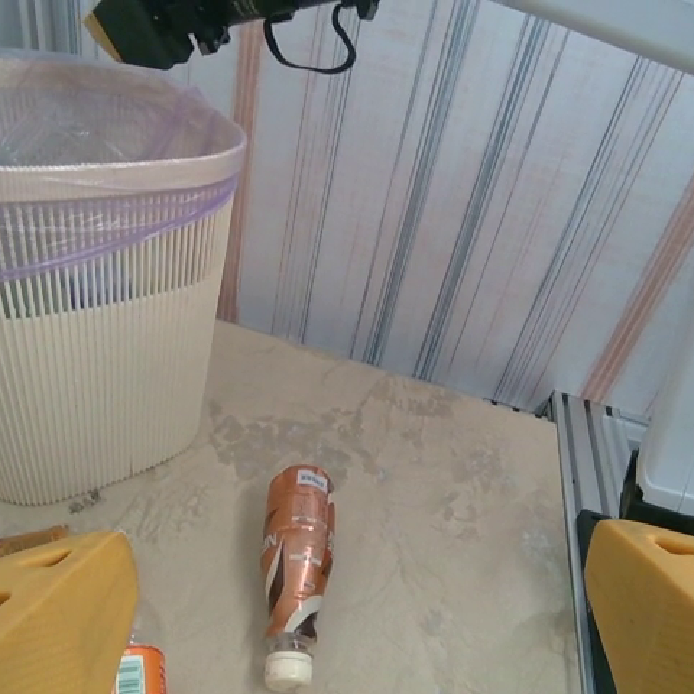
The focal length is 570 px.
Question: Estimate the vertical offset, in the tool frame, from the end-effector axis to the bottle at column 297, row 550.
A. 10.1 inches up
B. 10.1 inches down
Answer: B

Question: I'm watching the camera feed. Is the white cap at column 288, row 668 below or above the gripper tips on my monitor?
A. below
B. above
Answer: A

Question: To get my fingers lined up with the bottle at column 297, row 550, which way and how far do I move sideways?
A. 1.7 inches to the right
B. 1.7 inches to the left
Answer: B

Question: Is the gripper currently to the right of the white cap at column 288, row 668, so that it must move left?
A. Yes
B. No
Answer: A

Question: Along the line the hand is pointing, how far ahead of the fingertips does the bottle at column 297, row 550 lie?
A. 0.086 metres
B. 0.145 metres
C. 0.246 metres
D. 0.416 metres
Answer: C

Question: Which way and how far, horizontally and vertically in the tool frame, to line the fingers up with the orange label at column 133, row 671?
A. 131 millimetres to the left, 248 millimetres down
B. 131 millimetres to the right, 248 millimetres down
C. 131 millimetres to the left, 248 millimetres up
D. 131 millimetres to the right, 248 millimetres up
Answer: A

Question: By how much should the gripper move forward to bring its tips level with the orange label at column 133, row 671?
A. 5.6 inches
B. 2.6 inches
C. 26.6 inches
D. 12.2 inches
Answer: A

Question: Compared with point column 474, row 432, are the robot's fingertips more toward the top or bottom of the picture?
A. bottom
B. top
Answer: A

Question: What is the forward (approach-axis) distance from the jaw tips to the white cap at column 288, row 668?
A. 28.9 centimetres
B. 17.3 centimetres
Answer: B

